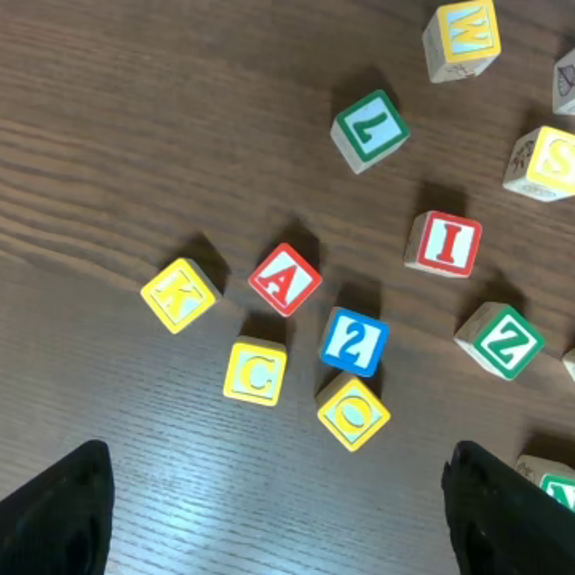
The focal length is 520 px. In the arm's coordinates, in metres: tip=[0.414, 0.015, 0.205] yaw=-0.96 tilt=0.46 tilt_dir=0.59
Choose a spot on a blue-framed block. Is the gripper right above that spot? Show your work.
Blue-framed block: at (347, 361)
Going straight down, the gripper lands at: (269, 354)
Offset right in the image ~ 0.042 m
Offset up in the image ~ -0.003 m
Image right, in the arm's axes = (cos(yaw), sin(yaw)) = (cos(-0.96), sin(-0.96)) = (0.574, -0.819)
Image up, in the arm's axes = (-sin(yaw), cos(yaw)) = (0.819, 0.574)
Move = offset right * image right + offset up * image up = 0.042 * (0.574, -0.819) + (-0.003) * (0.819, 0.574) = (0.022, -0.036) m
Target = tip + move = (0.414, 0.015) + (0.022, -0.036) = (0.436, -0.021) m
Distance to move = sqrt(0.022**2 + (-0.036)**2) = 0.042 m
Lined up (within 0.02 m)? 0.042 >= 0.02, so no
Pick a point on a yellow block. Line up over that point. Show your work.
Yellow block: at (256, 372)
Going straight down, the gripper lands at: (269, 354)
Offset right in the image ~ -0.007 m
Offset up in the image ~ -0.010 m
Image right, in the arm's axes = (cos(yaw), sin(yaw)) = (cos(-0.96), sin(-0.96)) = (0.574, -0.819)
Image up, in the arm's axes = (-sin(yaw), cos(yaw)) = (0.819, 0.574)
Move = offset right * image right + offset up * image up = -0.007 * (0.574, -0.819) + (-0.010) * (0.819, 0.574) = (-0.012, 0.000) m
Target = tip + move = (0.414, 0.015) + (-0.012, 0.000) = (0.402, 0.015) m
Distance to move = sqrt((-0.012)**2 + 0.000**2) = 0.012 m
Lined up before the move (within 0.02 m)? 0.012 < 0.02, so yes
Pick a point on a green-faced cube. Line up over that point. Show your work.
Green-faced cube: at (369, 126)
Going straight down, the gripper lands at: (269, 354)
Offset right in the image ~ 0.051 m
Offset up in the image ~ 0.120 m
Image right, in the arm's axes = (cos(yaw), sin(yaw)) = (cos(-0.96), sin(-0.96)) = (0.574, -0.819)
Image up, in the arm's axes = (-sin(yaw), cos(yaw)) = (0.819, 0.574)
Move = offset right * image right + offset up * image up = 0.051 * (0.574, -0.819) + 0.120 * (0.819, 0.574) = (0.128, 0.027) m
Target = tip + move = (0.414, 0.015) + (0.128, 0.027) = (0.542, 0.042) m
Distance to move = sqrt(0.128**2 + 0.027**2) = 0.131 m
Lined up before the move (within 0.02 m)? 0.131 >= 0.02, so no
